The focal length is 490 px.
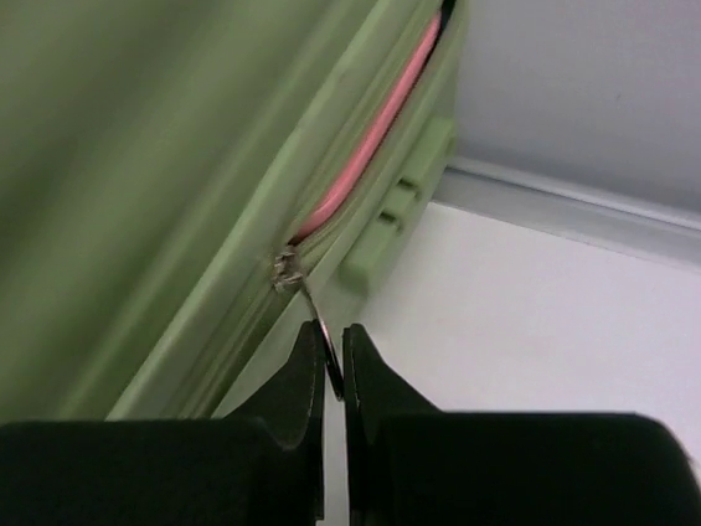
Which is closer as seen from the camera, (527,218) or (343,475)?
(343,475)

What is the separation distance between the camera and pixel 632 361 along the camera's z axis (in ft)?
0.789

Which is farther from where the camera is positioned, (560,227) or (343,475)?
(560,227)

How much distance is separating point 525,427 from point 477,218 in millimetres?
269

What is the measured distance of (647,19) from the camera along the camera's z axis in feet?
0.738

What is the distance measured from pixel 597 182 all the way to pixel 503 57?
104mm

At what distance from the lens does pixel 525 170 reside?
0.326 meters

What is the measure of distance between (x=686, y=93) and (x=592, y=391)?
15.7cm

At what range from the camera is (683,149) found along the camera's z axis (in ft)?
0.882

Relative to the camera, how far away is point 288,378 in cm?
9.8

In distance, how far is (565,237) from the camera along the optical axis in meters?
0.286

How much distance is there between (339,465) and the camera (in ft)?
0.759

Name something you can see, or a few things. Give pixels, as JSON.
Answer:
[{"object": "slider", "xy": [284, 269]}]

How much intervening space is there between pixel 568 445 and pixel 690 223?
308 mm

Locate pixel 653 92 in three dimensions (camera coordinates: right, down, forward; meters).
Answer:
(0.157, -0.088, 0.251)

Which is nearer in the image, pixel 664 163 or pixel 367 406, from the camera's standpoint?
pixel 367 406

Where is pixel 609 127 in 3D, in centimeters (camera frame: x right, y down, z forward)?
(14.8, -7.8, 27.8)

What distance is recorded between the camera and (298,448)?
7.3 centimetres
